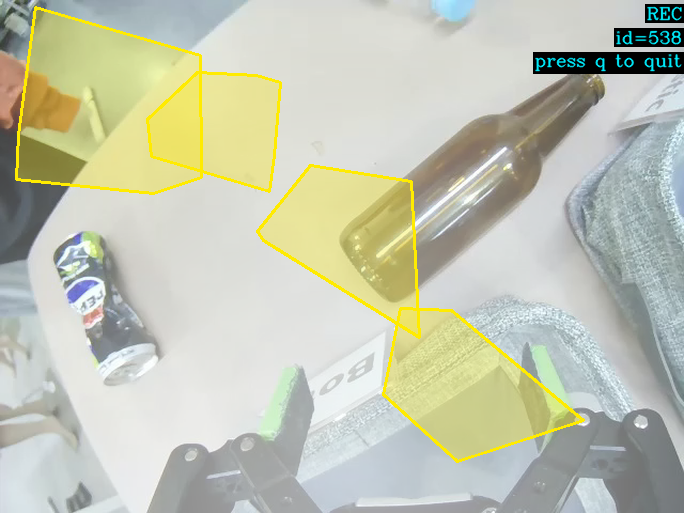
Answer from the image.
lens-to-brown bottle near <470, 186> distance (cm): 18.4
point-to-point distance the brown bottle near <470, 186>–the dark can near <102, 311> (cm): 28.3
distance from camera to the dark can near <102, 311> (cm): 27.0
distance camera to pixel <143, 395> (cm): 29.1
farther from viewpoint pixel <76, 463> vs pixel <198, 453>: pixel <76, 463>
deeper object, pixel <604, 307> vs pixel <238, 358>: pixel <238, 358>
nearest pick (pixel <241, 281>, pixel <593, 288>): pixel <593, 288>
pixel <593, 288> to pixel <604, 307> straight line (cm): 1.5
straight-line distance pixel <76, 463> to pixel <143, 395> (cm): 157.0
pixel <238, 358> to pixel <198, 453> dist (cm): 18.3
